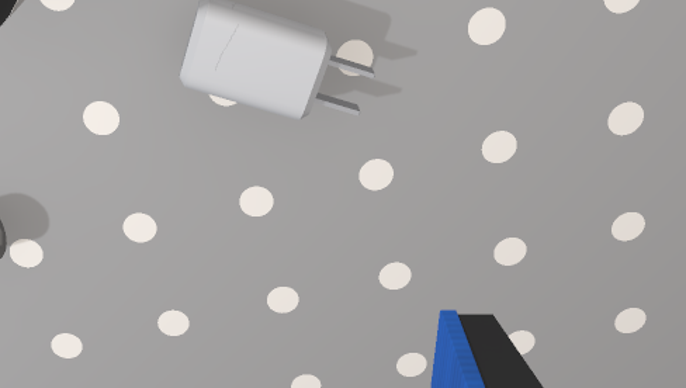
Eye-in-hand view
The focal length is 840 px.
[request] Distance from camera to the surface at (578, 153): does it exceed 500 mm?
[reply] nope
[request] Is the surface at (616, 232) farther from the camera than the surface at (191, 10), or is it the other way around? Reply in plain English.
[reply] The more distant is the surface at (616, 232).
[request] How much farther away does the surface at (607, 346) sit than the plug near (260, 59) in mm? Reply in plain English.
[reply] 88 mm farther.
